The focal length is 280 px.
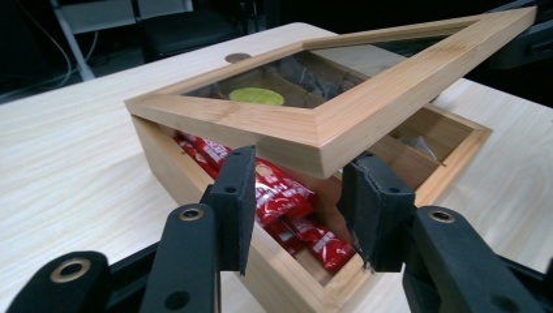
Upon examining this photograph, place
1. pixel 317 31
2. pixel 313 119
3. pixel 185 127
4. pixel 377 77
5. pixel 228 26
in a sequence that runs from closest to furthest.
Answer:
1. pixel 313 119
2. pixel 377 77
3. pixel 185 127
4. pixel 317 31
5. pixel 228 26

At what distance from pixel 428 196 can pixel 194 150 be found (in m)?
0.191

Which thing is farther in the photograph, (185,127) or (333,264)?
(333,264)

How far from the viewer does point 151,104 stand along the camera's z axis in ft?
0.714

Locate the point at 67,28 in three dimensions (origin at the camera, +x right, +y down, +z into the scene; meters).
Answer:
(-1.176, -0.723, 1.576)

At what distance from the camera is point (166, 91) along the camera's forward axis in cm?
25.9

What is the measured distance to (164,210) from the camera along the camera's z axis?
265mm

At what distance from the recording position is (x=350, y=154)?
0.095 meters

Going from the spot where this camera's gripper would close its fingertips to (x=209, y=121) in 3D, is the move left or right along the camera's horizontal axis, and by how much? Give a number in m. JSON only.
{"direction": "left", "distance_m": 0.045}

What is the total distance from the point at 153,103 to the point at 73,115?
0.236 m

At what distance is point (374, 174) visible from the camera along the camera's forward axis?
0.273 ft

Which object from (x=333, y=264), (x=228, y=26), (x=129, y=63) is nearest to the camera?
(x=333, y=264)

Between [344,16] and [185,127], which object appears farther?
[344,16]

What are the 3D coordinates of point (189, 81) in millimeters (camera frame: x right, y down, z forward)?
(-84, -73, 274)

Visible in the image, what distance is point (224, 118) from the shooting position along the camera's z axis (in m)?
0.146

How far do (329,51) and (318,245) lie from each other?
0.701 feet

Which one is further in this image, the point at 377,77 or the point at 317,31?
the point at 317,31

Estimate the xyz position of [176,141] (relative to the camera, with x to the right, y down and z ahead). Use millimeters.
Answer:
(-96, -15, 271)

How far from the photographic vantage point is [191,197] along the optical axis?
218 mm

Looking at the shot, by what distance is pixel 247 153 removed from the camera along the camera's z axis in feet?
0.320

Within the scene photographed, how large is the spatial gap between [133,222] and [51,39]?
6.452 feet

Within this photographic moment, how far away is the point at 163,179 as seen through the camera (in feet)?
0.874

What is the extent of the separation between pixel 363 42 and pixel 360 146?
0.238 metres

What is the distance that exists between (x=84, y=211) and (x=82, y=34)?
1962mm

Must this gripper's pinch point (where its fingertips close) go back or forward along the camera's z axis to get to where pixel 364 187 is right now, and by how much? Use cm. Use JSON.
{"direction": "back", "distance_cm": 3.0}

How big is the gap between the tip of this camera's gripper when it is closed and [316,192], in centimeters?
11.5

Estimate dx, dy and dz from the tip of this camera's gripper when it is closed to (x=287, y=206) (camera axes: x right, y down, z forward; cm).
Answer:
(-0.2, 2.9, 9.1)
